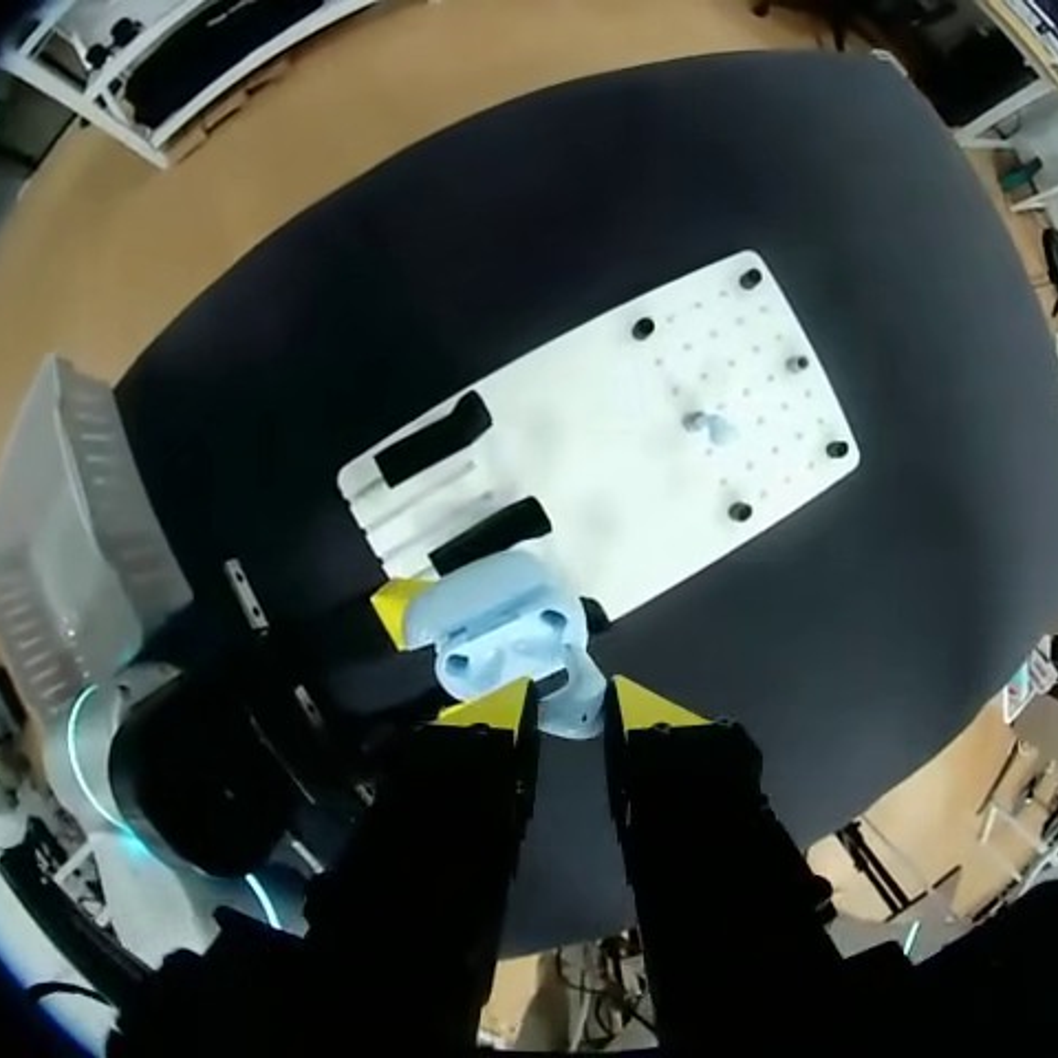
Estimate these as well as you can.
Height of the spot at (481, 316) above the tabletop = 0 in
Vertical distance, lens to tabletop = 11 in
